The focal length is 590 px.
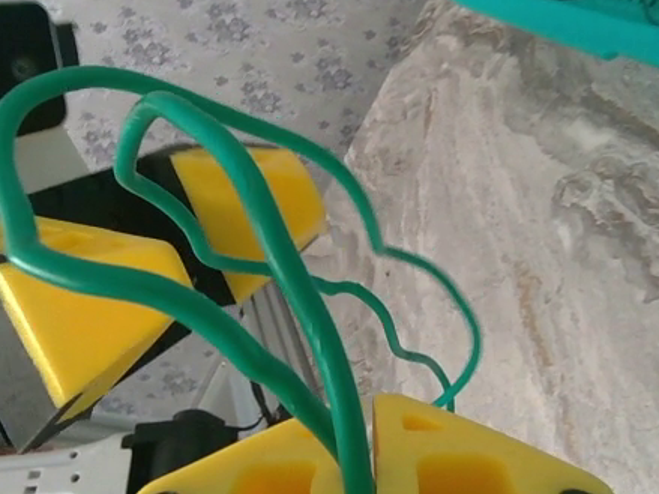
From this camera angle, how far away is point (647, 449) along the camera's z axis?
268 mm

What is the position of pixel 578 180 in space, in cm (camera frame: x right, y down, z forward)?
(15.0, -4.0, 34.3)

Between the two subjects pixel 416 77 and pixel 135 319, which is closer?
pixel 135 319

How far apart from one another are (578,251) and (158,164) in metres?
0.243

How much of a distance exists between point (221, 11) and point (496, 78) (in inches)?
12.08

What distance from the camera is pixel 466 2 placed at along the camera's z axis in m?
0.313

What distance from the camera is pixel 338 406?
6.4 cm

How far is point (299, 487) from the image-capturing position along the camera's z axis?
0.074 meters

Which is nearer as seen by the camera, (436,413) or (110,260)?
(436,413)

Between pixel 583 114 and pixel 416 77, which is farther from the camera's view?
pixel 416 77

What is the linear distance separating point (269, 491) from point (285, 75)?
0.612 m

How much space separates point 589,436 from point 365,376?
21.7cm

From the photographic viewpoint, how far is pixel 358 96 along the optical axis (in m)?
0.679

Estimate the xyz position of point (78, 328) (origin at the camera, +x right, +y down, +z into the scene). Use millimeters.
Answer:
(-53, 17, 128)

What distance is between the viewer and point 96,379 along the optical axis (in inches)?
5.14

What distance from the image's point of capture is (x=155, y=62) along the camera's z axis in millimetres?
602

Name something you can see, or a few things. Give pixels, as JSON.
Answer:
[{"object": "green cable", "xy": [338, 419]}]

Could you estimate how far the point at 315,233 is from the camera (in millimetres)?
187
